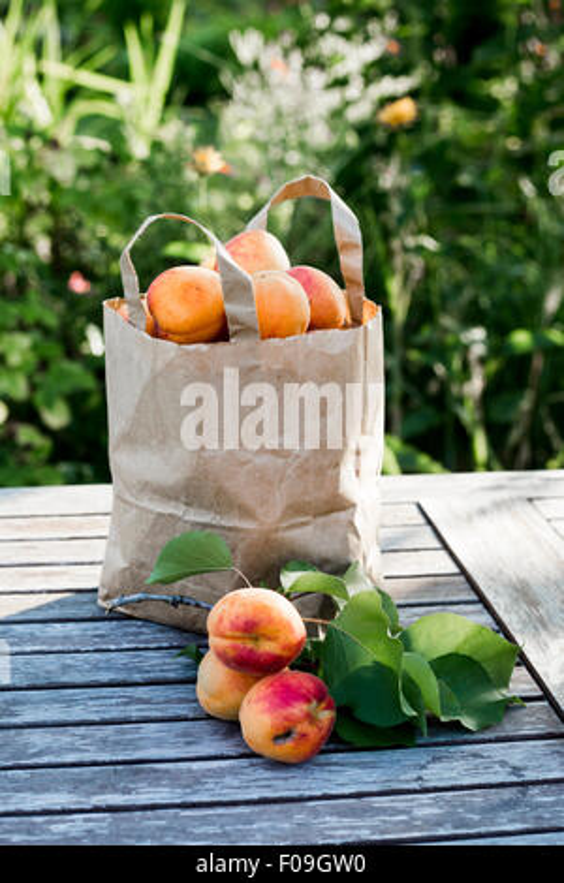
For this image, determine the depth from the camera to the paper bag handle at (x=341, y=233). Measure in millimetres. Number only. 848
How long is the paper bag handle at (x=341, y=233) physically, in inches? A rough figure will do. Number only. 4
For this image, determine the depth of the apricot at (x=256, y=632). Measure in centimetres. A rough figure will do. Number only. 75
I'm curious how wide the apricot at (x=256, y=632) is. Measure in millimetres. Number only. 51
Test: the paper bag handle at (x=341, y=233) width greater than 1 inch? Yes
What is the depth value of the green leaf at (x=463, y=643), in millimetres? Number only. 794
